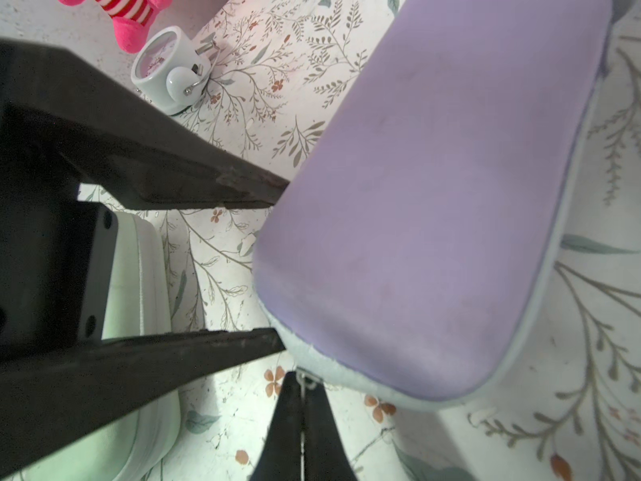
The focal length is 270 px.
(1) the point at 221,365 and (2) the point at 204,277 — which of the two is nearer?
(1) the point at 221,365

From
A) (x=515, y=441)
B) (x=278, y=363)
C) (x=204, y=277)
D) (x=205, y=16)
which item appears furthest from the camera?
(x=205, y=16)

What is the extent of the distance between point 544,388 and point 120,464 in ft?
0.596

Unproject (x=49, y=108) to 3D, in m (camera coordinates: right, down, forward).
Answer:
(-0.057, -0.026, 0.052)

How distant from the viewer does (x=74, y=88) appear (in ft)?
0.179

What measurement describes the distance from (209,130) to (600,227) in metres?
0.294

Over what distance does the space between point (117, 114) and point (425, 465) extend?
0.147 meters

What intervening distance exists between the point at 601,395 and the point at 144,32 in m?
0.559

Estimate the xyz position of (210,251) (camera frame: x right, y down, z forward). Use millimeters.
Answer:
(-86, 7, 202)

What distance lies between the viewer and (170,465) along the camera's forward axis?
0.490 feet

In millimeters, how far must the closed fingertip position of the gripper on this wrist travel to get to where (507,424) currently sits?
73

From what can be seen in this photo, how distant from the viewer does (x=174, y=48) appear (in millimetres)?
279

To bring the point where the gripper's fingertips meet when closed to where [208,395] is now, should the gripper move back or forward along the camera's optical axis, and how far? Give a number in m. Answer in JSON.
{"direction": "forward", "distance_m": 0.060}

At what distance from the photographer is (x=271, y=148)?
0.215 m

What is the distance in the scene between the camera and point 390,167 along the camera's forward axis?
0.095 meters

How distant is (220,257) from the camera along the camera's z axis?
195mm

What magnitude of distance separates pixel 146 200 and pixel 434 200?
10.5 centimetres

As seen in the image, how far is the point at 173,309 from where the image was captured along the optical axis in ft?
0.643

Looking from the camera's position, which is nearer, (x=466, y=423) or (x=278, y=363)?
(x=466, y=423)

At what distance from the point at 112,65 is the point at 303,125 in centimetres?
47.4

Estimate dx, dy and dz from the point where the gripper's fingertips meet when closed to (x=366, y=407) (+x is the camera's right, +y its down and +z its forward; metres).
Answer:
(0.026, 0.019, 0.025)

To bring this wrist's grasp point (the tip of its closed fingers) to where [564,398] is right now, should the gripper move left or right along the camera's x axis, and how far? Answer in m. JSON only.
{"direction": "right", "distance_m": 0.089}

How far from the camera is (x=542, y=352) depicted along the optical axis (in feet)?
0.344

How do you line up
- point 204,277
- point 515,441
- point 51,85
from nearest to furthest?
1. point 51,85
2. point 515,441
3. point 204,277

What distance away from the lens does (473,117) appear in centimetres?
10.0

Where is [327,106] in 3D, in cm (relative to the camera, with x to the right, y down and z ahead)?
(0.5, -9.6, 20.5)
